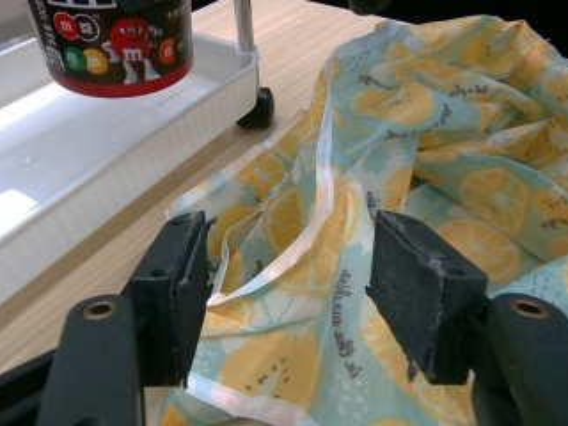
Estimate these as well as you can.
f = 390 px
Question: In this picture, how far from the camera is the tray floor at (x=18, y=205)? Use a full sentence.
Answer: From the viewpoint of this photo, the tray floor at (x=18, y=205) is 25 cm away.

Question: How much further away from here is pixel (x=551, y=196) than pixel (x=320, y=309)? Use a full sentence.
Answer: How much farther pixel (x=551, y=196) is than pixel (x=320, y=309) from the camera: 7 cm.

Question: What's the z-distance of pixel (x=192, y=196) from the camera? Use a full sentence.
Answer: The z-distance from the camera to pixel (x=192, y=196) is 21 cm.

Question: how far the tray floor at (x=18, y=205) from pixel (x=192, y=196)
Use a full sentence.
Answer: The distance from the tray floor at (x=18, y=205) to pixel (x=192, y=196) is 14 cm.

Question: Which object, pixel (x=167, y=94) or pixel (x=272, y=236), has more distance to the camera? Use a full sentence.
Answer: Of pixel (x=167, y=94) and pixel (x=272, y=236), the camera is farther from pixel (x=167, y=94).

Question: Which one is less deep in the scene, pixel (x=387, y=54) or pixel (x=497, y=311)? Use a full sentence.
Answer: Checking pixel (x=387, y=54) against pixel (x=497, y=311), the one with less depth is pixel (x=497, y=311).

